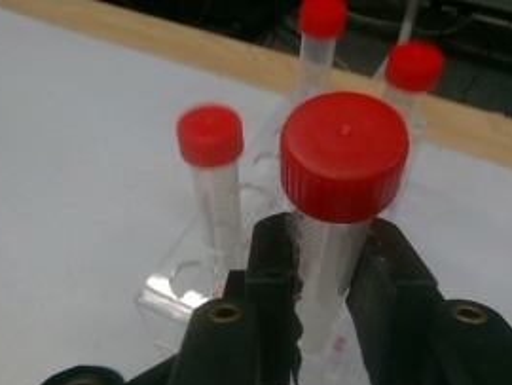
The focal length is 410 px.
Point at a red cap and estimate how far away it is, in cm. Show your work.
Pixel: (346, 133)
Endpoints: (345, 93), (345, 222)
Size in pixels = 222 - 93 = 129 px
Physical size ≈ 1.8 cm
Distance = focal length · physical size / size in pixels = 410 · 1.8 / 129 = 5.7 cm
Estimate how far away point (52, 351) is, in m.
0.209
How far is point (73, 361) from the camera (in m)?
0.207
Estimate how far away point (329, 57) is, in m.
0.197
